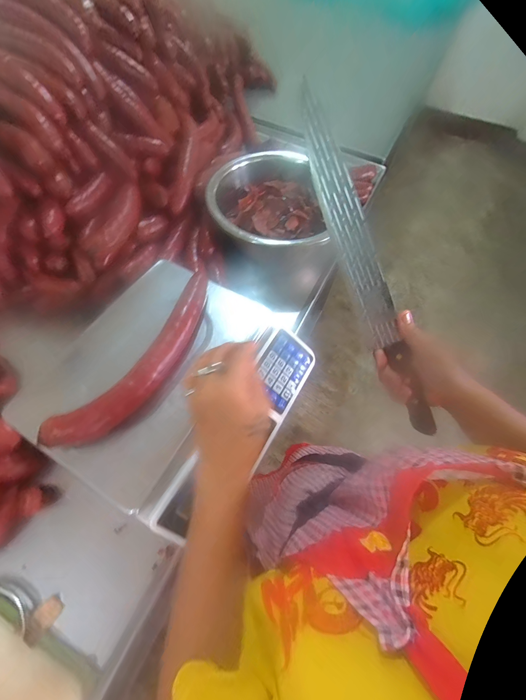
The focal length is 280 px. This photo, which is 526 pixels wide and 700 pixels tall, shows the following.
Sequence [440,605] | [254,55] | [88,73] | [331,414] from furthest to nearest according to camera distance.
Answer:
[331,414]
[254,55]
[88,73]
[440,605]

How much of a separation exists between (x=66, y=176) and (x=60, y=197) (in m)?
0.045

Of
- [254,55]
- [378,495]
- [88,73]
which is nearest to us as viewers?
[378,495]

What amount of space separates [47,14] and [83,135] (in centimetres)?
19.8

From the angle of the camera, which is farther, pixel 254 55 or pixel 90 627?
pixel 254 55

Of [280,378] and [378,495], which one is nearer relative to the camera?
[378,495]

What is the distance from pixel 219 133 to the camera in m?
0.783

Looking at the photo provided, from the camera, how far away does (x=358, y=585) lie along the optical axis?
7.28 inches

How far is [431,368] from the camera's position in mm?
333

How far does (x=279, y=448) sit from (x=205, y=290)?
0.992 meters

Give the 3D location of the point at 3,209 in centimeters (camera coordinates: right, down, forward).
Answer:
(-41.2, -22.3, 44.8)

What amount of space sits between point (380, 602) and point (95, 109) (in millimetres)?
765

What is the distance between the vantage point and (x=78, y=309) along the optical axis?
1.692 ft

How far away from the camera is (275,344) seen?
0.447 m

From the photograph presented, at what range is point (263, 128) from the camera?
90.7 cm

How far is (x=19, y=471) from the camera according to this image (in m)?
0.382

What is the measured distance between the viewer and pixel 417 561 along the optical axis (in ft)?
0.631

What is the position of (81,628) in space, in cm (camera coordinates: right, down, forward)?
(-22.1, 34.0, 34.2)

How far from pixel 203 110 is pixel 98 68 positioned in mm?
296

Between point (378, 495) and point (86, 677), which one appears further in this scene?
point (86, 677)

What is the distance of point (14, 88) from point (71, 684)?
81.5cm

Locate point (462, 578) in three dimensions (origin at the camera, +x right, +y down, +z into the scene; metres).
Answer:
(0.119, 0.137, 0.168)

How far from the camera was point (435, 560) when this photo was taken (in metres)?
0.186
